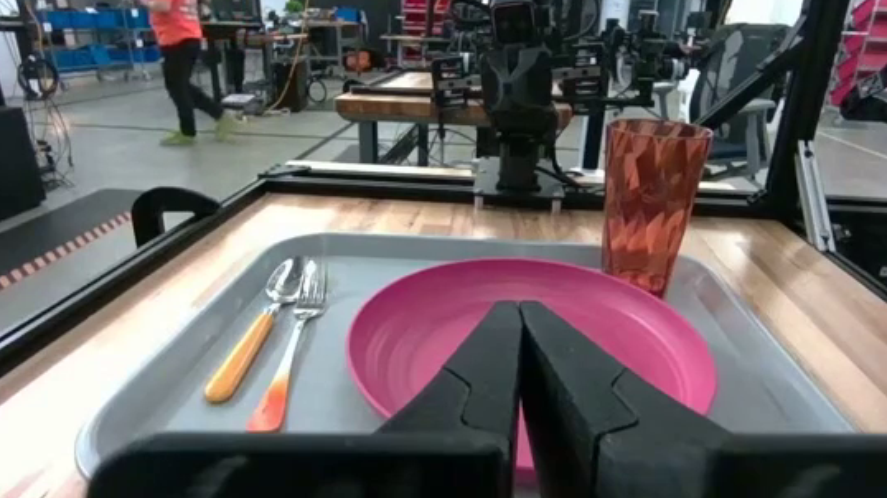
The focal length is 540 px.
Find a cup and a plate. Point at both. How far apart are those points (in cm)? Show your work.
Cup: at (658, 149), depth ≈ 44.3 cm
Plate: at (412, 325), depth ≈ 42.5 cm
Gap across the image ≈ 24.8 cm
Depth gap = 44.3 - 42.5 = 1.8 cm
Straight-line distance = √(gap across the image² + depth gap²) = √(24.8² + 1.8²) = 24.9 cm
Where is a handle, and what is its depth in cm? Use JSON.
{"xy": [229, 375], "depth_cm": 37.0}
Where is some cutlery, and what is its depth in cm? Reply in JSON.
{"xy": [284, 281], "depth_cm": 48.6}
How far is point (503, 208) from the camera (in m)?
0.737
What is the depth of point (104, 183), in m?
3.304
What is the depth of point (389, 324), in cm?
41.1
